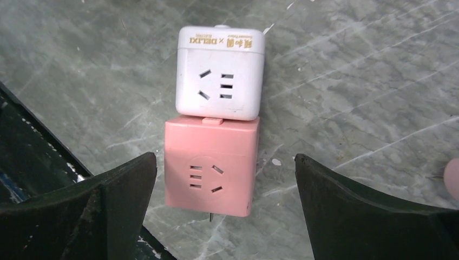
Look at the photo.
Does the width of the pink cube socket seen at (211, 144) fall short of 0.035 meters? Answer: No.
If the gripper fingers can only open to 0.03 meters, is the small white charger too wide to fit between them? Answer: Yes.
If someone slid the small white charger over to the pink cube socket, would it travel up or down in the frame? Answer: Down.
